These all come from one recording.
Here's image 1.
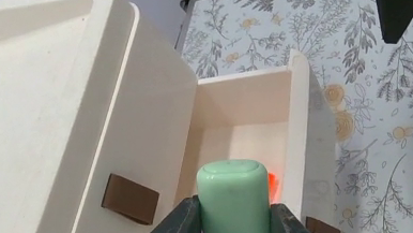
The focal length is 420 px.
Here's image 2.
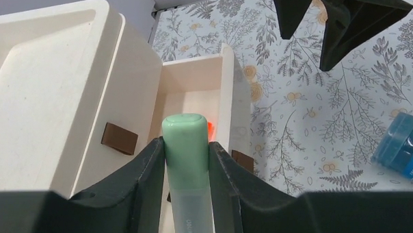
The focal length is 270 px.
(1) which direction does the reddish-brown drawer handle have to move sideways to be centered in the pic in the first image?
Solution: Right.
